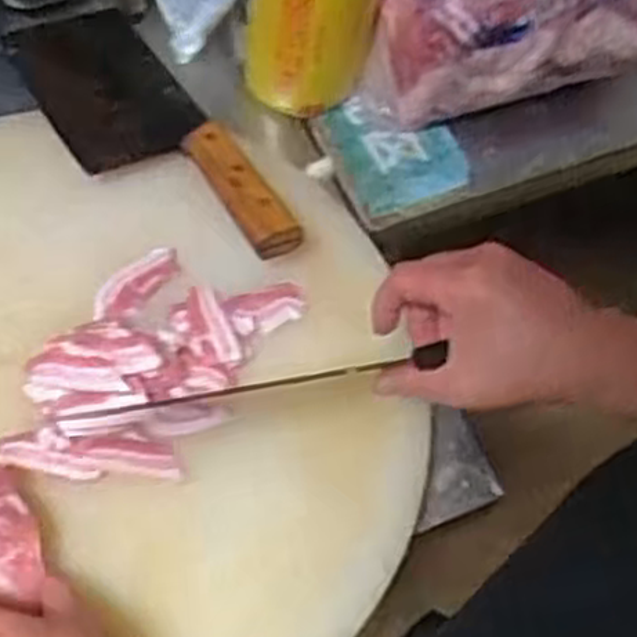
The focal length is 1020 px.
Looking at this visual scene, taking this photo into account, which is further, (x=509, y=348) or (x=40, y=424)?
(x=40, y=424)

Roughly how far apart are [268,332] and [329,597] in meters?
0.158

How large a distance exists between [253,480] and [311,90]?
30.5 cm

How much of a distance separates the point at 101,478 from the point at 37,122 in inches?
10.13

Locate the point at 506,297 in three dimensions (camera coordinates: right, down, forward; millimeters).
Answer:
(91, -11, 511)

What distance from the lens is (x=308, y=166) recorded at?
727mm

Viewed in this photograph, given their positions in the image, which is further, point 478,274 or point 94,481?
point 94,481

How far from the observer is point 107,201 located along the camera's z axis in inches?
25.61

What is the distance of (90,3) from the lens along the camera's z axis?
786 millimetres

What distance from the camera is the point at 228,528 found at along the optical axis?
1.907 ft

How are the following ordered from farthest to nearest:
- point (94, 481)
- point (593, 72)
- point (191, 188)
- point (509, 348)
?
1. point (593, 72)
2. point (191, 188)
3. point (94, 481)
4. point (509, 348)

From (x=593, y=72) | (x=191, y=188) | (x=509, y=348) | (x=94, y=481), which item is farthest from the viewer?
(x=593, y=72)

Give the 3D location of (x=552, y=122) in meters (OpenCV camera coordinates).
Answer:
(0.176, -0.149, 0.782)

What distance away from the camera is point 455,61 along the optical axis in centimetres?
68.5

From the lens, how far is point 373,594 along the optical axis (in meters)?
0.582

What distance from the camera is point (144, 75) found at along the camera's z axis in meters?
0.740

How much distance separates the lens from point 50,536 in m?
0.561

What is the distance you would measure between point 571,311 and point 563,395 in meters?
0.041

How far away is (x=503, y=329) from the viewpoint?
0.504 m

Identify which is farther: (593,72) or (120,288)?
(593,72)

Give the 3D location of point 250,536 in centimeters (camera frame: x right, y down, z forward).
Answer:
(-3.9, 12.2, 58.2)

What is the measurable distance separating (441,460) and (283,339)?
0.123m

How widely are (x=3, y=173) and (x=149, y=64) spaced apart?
0.165m
